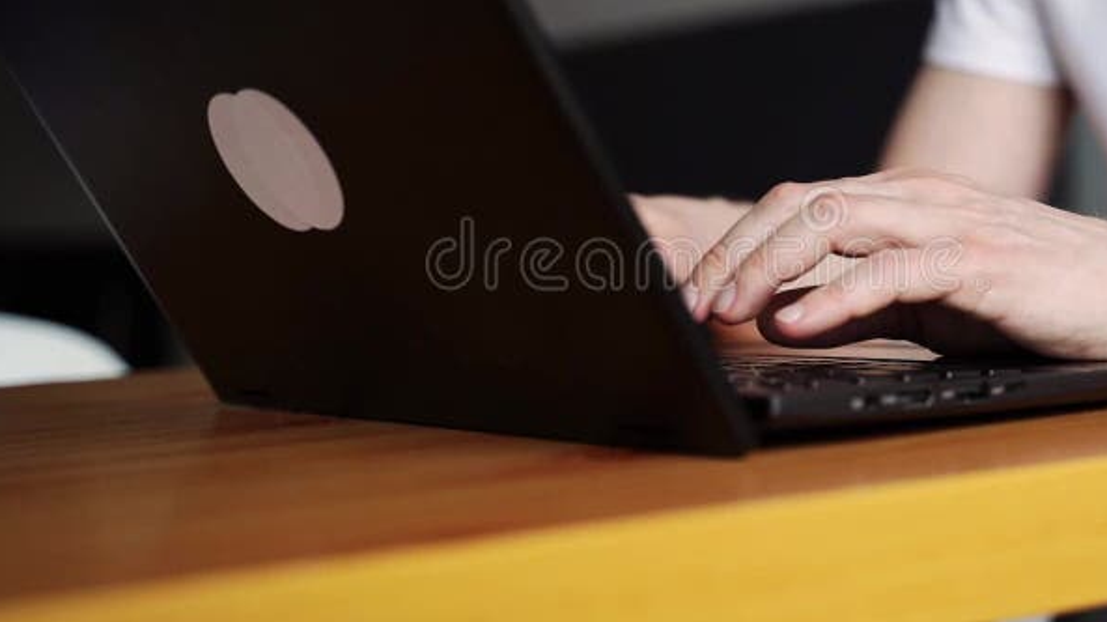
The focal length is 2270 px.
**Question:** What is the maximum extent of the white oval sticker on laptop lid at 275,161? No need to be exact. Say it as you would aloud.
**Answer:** Sixty-five millimetres.

